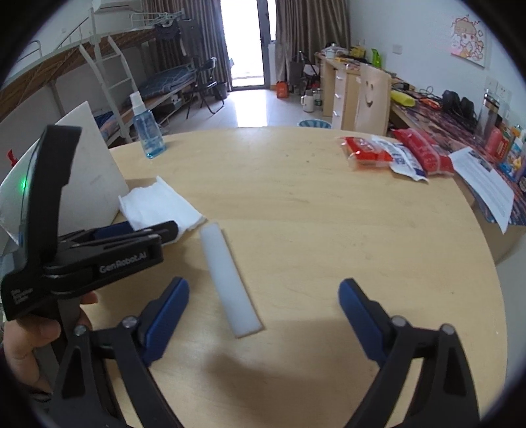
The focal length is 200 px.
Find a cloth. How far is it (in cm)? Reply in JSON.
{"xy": [158, 204], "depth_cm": 20.4}
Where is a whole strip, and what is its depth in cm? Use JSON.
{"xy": [228, 280], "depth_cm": 15.1}
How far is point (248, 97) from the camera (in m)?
2.567
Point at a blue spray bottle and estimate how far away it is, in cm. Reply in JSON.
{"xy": [146, 135], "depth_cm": 27.3}
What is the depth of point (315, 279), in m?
0.156
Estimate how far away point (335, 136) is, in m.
0.295
